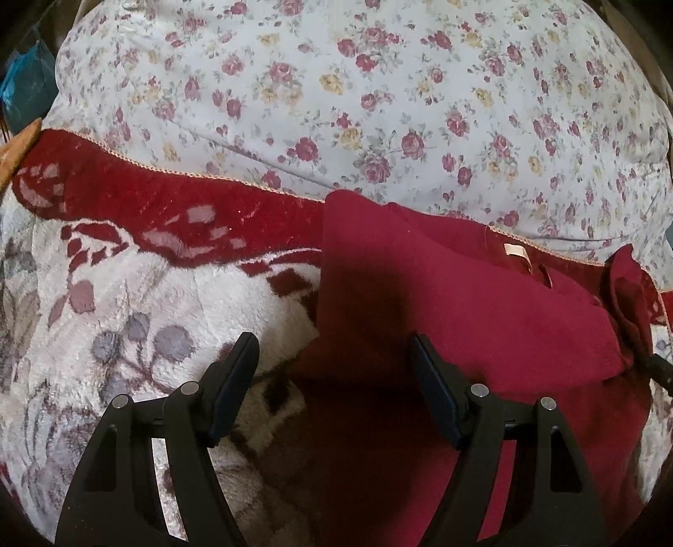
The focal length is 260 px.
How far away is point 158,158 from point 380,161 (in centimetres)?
26.8

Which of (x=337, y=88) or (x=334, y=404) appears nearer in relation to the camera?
(x=334, y=404)

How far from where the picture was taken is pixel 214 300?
154mm

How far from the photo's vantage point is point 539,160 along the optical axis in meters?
0.223

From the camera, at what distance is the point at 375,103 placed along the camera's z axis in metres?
0.216

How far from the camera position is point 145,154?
24.0 centimetres

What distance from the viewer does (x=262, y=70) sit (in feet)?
0.677

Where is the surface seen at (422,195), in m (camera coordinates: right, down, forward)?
(0.096, -0.087, 0.260)

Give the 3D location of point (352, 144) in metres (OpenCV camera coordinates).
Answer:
(0.019, -0.132, 0.236)

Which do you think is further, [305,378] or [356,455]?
[305,378]

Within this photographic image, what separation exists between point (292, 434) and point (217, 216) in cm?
19.0

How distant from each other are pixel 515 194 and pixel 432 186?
0.113 m

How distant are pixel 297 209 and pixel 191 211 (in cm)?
10.2

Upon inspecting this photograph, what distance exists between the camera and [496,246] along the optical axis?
239mm

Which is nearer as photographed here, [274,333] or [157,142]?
[274,333]

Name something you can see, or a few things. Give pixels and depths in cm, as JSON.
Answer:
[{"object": "floral quilt", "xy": [336, 84], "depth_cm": 21.2}, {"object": "blanket", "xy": [126, 294], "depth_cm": 13.4}, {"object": "pale label", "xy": [515, 251], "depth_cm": 23.4}]

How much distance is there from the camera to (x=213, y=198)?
9.06 inches

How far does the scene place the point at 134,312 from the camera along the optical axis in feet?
0.433
